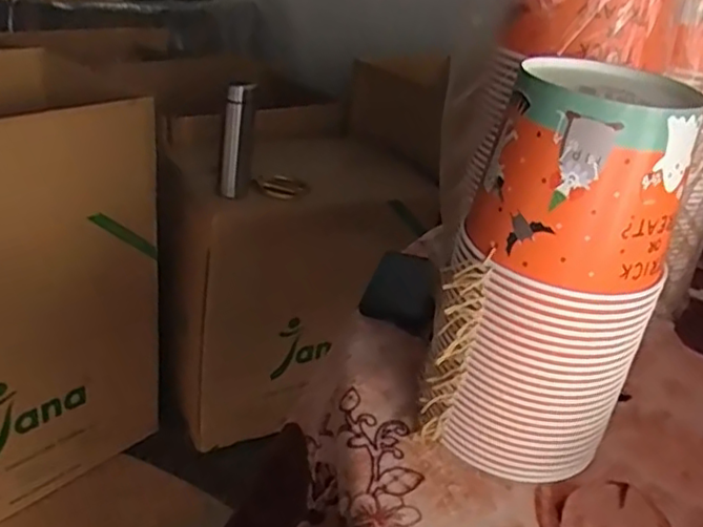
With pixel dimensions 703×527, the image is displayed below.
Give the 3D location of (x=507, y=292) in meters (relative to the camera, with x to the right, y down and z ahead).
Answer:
(0.117, 0.022, 0.506)

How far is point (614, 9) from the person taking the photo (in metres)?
0.560

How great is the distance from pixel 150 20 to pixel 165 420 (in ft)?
4.758

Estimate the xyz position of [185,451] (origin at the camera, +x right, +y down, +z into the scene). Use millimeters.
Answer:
(-389, 442, 1571)

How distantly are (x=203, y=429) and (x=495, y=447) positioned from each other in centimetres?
111.5

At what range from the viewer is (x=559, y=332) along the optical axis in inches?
20.92

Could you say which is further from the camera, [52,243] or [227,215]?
[227,215]

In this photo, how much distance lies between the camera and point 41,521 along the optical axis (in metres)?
1.329

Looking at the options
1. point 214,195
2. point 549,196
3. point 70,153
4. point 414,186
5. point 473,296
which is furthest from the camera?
point 414,186

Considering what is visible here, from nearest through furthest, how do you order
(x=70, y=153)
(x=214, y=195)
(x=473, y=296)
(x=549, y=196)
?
(x=549, y=196) < (x=473, y=296) < (x=70, y=153) < (x=214, y=195)

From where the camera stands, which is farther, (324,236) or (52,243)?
(324,236)

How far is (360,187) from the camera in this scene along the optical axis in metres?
1.529

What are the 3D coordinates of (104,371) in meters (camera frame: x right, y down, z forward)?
(-0.504, 0.220, 1.369)

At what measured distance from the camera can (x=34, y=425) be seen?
4.209ft

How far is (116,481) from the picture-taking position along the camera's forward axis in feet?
4.728

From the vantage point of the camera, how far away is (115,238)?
1.238 metres

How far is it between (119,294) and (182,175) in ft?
0.861

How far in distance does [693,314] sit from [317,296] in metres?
0.836

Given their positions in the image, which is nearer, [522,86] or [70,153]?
[522,86]

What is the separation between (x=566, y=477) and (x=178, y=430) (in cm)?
117.8

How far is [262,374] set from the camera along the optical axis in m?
1.560

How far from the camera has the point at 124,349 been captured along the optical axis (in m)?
1.382

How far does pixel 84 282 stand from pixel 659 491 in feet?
3.350
